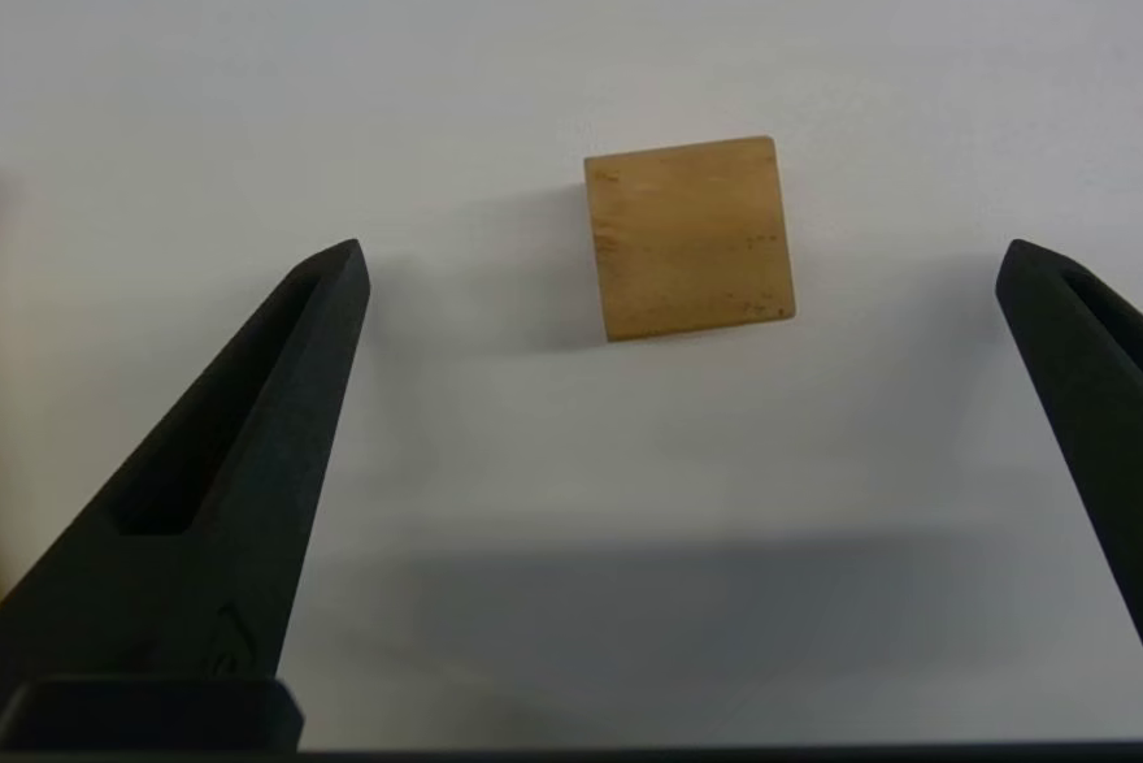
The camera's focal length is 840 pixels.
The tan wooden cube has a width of 28 mm.
